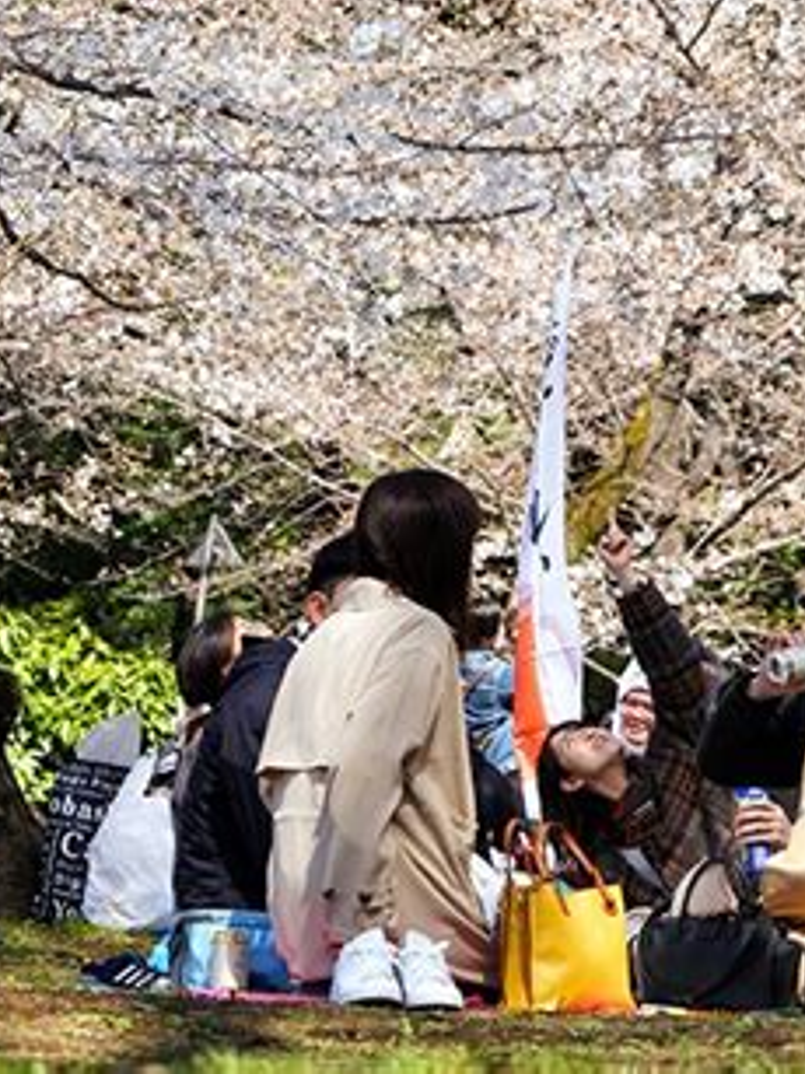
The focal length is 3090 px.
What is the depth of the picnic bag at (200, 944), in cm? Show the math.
Edge pixels: (151, 961), (283, 959)
True size ~ 32.3 cm
Apparent size = sqrt((283 - 151)**2 + (961 - 959)**2) = 132 px
Distance from the camera = focal length * true size / apparent size = 3090 * 32.3 / 132 = 756.1 cm
